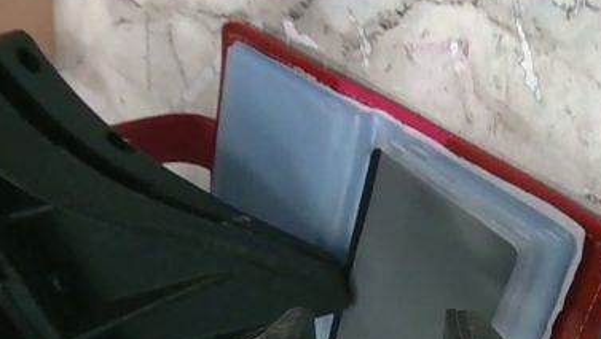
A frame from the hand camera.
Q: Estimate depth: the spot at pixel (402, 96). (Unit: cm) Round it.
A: approximately 20cm
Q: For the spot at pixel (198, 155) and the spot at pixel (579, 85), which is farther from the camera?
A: the spot at pixel (198, 155)
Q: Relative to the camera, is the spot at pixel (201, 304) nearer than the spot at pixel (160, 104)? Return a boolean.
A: true
